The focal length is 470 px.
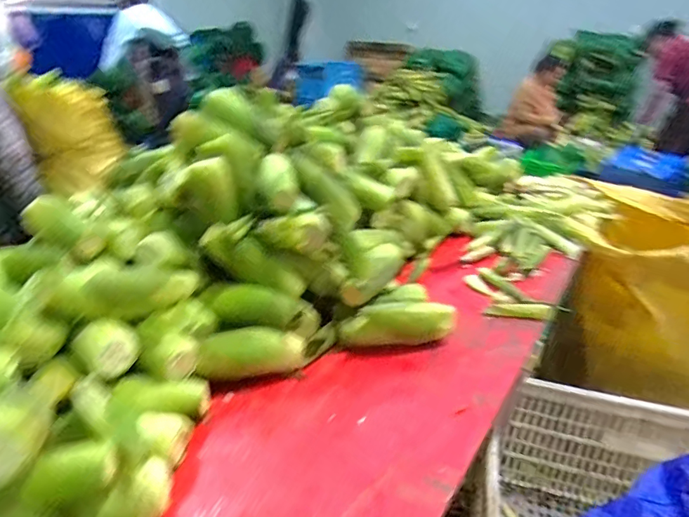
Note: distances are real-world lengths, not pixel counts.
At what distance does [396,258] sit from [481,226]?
45.9 centimetres

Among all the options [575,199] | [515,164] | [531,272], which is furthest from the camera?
[515,164]

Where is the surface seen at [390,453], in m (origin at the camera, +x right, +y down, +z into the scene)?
(0.064, 0.273, 0.656)

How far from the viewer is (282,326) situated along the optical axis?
2.600 ft

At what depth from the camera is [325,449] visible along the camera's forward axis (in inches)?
25.97

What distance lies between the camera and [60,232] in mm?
784

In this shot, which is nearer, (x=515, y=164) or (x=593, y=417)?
(x=593, y=417)

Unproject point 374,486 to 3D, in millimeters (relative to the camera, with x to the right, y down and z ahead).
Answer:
(39, 292, 603)

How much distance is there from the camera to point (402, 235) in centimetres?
109.4

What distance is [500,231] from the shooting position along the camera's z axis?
1254 mm

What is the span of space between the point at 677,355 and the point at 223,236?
1.19 metres

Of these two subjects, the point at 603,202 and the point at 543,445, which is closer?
the point at 543,445

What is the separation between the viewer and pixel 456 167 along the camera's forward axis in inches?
53.21

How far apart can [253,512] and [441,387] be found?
13.67 inches

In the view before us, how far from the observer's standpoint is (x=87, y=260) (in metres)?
0.79

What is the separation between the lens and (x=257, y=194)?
87.9 centimetres

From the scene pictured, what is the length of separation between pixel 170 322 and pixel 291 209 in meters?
0.27

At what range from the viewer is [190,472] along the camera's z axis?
62.1cm

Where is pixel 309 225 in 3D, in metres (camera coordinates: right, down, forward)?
(-0.061, -0.058, 0.835)

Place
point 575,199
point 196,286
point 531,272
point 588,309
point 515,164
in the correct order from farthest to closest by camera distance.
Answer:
point 515,164 > point 575,199 > point 588,309 > point 531,272 > point 196,286

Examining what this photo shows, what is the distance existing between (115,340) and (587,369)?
1.24m

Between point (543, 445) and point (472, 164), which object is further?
point (472, 164)

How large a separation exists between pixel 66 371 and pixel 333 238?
1.566 ft
